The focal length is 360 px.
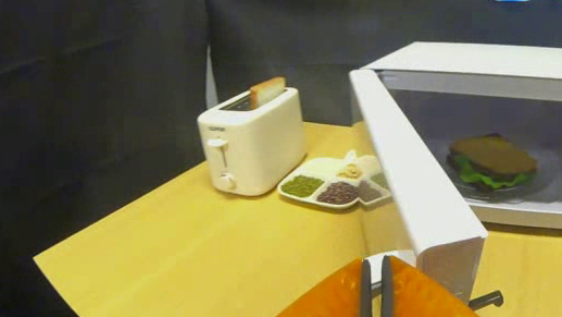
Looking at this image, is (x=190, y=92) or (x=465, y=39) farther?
(x=190, y=92)

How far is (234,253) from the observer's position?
493 mm

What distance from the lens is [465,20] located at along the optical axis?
64.7 centimetres

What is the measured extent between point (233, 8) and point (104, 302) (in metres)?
0.91

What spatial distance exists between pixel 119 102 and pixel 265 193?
53.1 centimetres

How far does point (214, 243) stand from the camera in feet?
1.70

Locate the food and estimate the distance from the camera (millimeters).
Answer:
[492, 162], 427 millimeters

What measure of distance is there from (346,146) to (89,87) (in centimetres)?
66.6

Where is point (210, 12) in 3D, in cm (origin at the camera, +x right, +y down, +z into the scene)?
(-24.2, -49.6, 100.2)

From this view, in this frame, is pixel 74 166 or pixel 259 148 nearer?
pixel 259 148

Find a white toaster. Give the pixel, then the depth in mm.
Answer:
(251, 141), 569 mm

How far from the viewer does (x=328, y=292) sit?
0.12 meters

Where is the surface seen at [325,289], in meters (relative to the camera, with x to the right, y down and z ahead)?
(0.013, 0.054, 0.120)

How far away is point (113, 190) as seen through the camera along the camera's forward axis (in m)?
0.92

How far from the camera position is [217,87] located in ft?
3.69

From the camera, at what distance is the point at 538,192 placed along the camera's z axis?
401 millimetres

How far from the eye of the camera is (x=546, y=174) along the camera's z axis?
0.41 m

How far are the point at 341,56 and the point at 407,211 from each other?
0.78 metres

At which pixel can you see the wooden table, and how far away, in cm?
(194, 260), 48.7 cm
